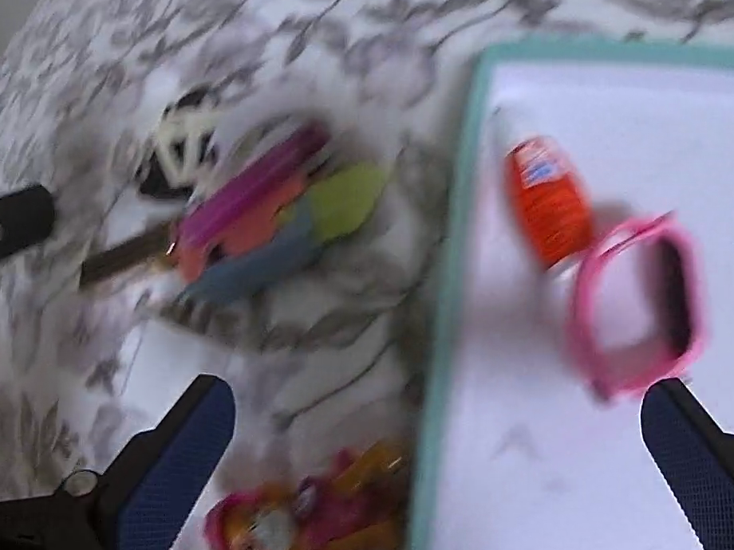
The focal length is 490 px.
Prompt: Sweeping your eyes right to left across the picture, which one do you see second, the watch or the car?
Response: the car

Prompt: To make the car as far from the camera as the figure toy, which way would the car need to move, toward the camera or away from the camera?
Response: toward the camera

Prompt: Which image half, right or left, should the arm drop a lid in so it is on the other side from the tube?
Response: left

Prompt: In the camera's view, should the gripper head left or right to get from the figure toy to the tube?
Response: right

Prompt: Taking x as the pixel column, increasing rightward, which object would argmin over x return: the watch or the car?
Response: the car

